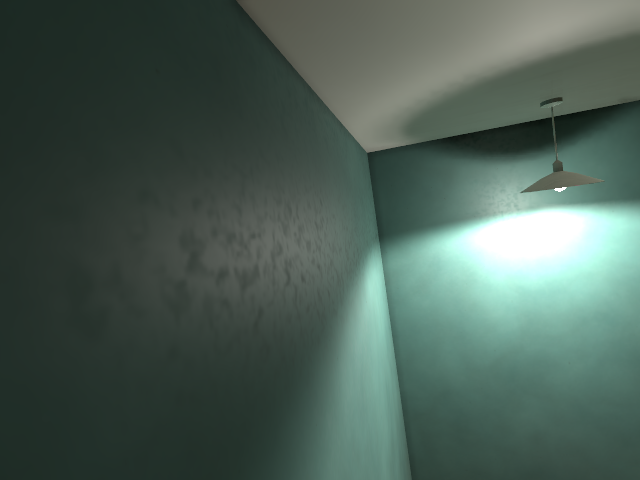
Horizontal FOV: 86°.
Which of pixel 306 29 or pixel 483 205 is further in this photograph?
pixel 483 205

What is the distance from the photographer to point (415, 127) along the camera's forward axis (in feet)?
5.880

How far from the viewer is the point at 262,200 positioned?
1.942 feet

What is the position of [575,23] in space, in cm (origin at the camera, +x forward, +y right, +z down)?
(86.8, 64.9, -55.0)

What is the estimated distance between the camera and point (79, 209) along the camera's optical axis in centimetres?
26.4

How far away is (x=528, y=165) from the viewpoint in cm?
211.6

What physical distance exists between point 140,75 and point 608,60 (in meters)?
1.524

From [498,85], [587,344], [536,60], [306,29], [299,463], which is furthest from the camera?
[587,344]

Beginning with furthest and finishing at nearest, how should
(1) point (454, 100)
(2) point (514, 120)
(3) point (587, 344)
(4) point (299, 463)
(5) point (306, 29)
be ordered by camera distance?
(3) point (587, 344) → (2) point (514, 120) → (1) point (454, 100) → (5) point (306, 29) → (4) point (299, 463)

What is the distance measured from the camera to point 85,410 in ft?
0.816

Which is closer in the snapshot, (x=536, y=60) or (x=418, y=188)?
(x=536, y=60)

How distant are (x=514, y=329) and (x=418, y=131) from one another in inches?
56.26

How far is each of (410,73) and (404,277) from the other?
1.576 meters

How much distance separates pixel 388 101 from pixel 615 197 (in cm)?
168.1

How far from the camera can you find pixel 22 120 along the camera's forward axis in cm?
23.2

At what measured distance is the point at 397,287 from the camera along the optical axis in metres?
2.399

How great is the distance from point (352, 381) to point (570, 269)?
5.911 feet

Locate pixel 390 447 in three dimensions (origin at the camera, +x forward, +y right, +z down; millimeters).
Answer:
(1685, 347, 1023)

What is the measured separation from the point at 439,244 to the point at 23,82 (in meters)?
2.299

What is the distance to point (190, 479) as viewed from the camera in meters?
0.342

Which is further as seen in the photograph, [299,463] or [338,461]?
[338,461]

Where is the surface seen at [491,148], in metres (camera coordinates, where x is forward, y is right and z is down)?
(2.158, 1.083, -0.578)

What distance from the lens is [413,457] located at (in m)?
2.495
